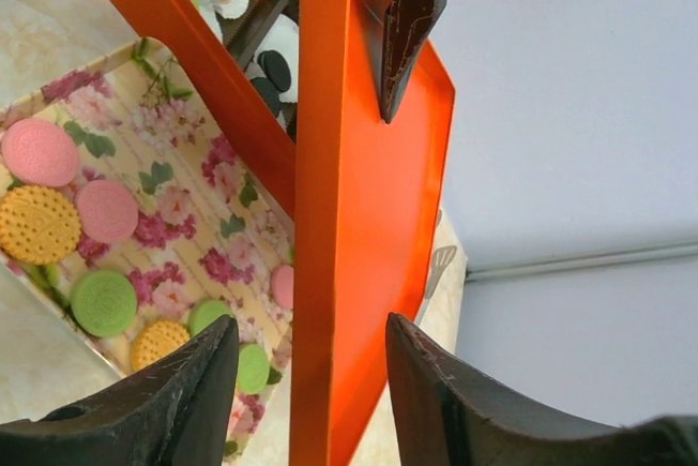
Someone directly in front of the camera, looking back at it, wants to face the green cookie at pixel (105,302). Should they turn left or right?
right
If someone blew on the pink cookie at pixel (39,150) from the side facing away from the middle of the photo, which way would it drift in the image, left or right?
right
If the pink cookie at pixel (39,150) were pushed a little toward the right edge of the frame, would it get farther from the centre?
no
